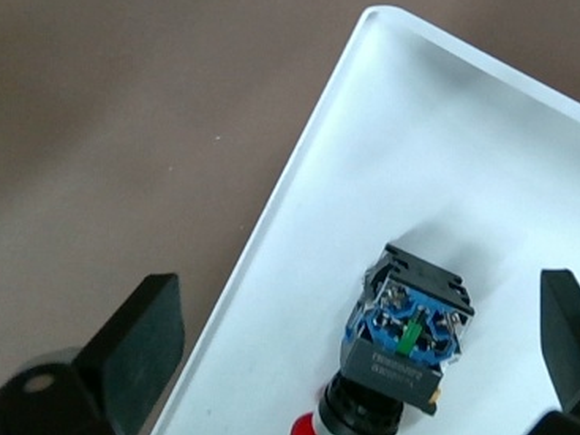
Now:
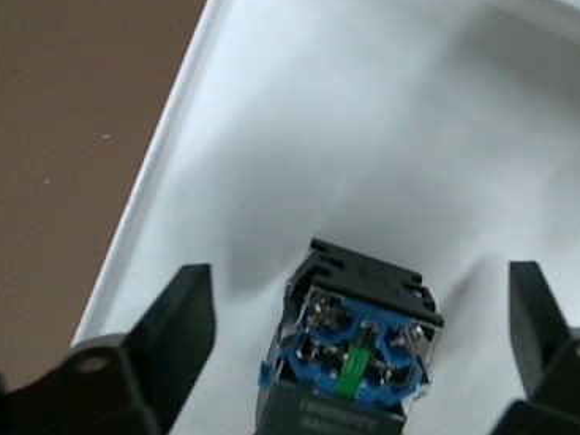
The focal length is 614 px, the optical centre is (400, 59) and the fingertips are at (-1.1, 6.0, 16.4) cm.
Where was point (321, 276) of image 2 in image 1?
[394, 272]
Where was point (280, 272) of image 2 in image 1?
[360, 262]
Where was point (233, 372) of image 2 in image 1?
[323, 329]
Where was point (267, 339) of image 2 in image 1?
[349, 308]
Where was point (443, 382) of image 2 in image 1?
[469, 353]
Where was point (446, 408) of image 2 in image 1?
[470, 371]
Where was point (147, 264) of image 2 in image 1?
[270, 251]
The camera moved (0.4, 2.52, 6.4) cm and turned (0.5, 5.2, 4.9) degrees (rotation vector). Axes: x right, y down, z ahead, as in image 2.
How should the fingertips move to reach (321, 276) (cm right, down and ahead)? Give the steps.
In image 1: (394, 272)
Lens distortion: small
With the camera's turn undone = (394, 272) rotated by (-0.5, -5.2, -4.9) degrees = (357, 281)
Shift in x = 357 - 321 = 36 px
Pixels from centre = 357 - 400 = -43 px
Depth = (focal length * move right - pixels from centre * move ahead) / shift = (614 * 0.4 - (-43) * 6.4) / 36 = (245.6 - (-275.2)) / 36 = 520.8 / 36 = 14.5 cm
Right of the camera = (x - centre x) * depth / focal length = (321 - 400) * 14.5 / 614 = -1.9 cm
Down from the camera = (y - centre y) * depth / focal length = (276 - 59) * 14.5 / 614 = 5.1 cm
From the fingertips = (right, down, depth) - fingertips = (-1.9, 5.1, 14.5) - (-1.1, 6.0, 16.4) = (-0.8, -0.9, -1.9) cm
Between the fingers? maybe
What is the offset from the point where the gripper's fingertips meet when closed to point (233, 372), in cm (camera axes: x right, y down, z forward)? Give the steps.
In image 1: (323, 329)
Lens distortion: small
With the camera's turn undone = (323, 329) rotated by (-0.5, -5.2, -4.9) degrees = (289, 347)
Shift in x = 289 - 233 = 56 px
Pixels from centre = 289 - 400 = -111 px
Depth = (focal length * move right - pixels from centre * move ahead) / shift = (614 * 0.4 - (-111) * 6.4) / 56 = (245.6 - (-710.4)) / 56 = 956 / 56 = 17.1 cm
Right of the camera = (x - centre x) * depth / focal length = (233 - 400) * 17.1 / 614 = -4.7 cm
Down from the camera = (y - centre y) * depth / focal length = (372 - 59) * 17.1 / 614 = 8.7 cm
From the fingertips = (right, down, depth) - fingertips = (-4.7, 8.7, 17.1) - (-1.1, 6.0, 16.4) = (-3.6, 2.7, 0.7) cm
Between the fingers? no
